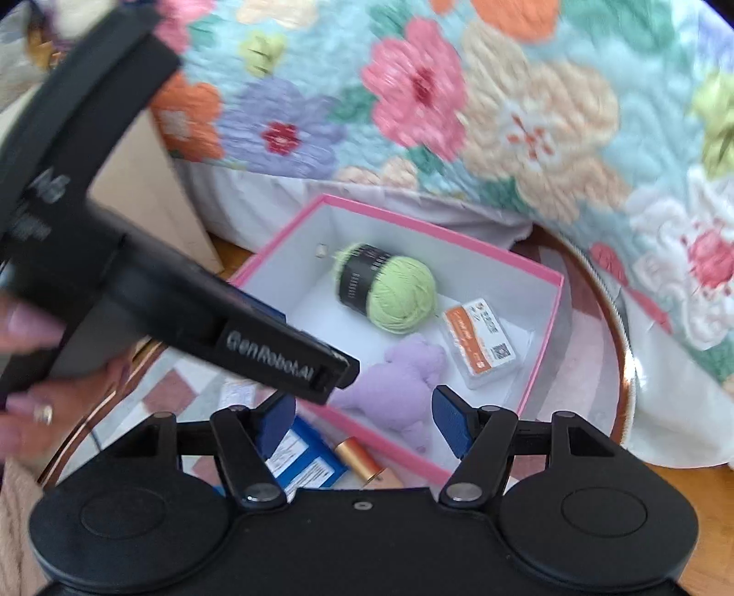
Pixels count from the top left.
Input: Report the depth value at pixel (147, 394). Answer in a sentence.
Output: Measured from the camera, pixel (147, 394) is 385 mm away.
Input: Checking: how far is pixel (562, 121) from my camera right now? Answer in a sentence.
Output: The camera's distance to pixel (562, 121) comes out to 172 mm.
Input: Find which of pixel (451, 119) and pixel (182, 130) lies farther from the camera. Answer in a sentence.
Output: Comparing how far pixel (451, 119) and pixel (182, 130) are from the camera, the farther is pixel (182, 130).
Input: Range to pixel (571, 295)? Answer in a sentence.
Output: The depth of pixel (571, 295) is 319 mm.
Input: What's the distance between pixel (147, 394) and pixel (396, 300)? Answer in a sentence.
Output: The segment joining pixel (147, 394) and pixel (396, 300) has a length of 347 mm.
